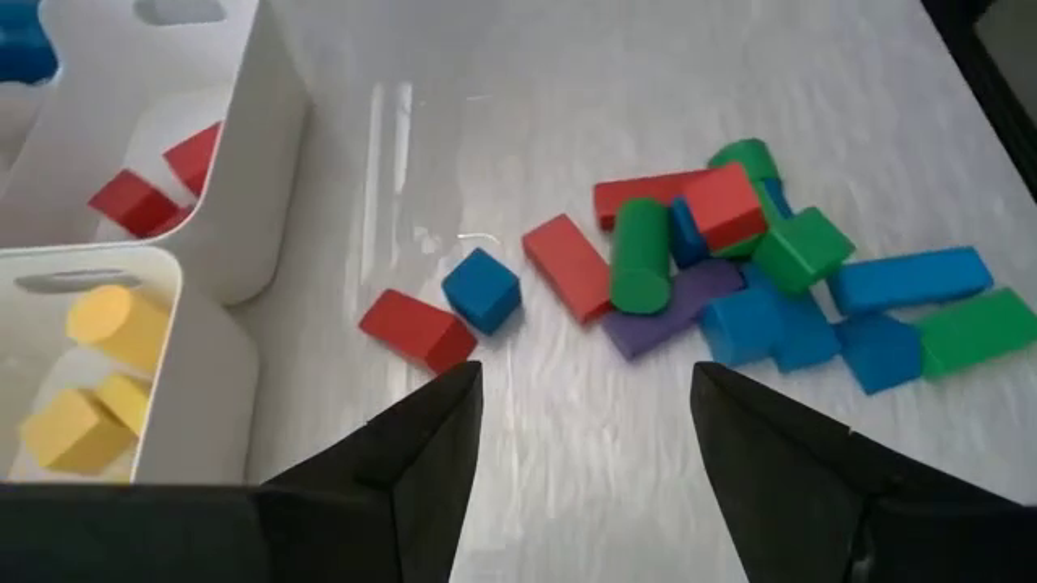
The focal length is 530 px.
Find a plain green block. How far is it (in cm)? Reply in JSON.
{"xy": [981, 329], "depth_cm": 25.8}
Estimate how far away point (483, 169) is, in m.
0.341
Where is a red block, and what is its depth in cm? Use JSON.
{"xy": [423, 331], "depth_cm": 27.1}
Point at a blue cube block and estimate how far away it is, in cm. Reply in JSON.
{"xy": [480, 284], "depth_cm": 27.2}
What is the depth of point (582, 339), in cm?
28.7
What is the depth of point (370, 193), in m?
0.339
